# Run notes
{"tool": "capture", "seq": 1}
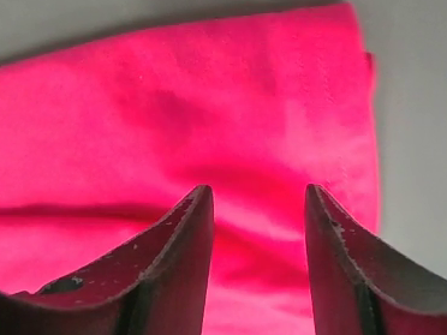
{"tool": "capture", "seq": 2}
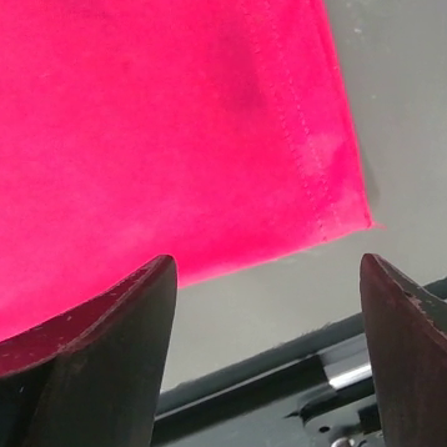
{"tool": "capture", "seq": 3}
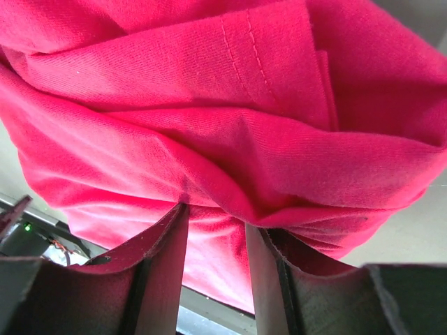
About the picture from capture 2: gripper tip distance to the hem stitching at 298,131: 5 centimetres
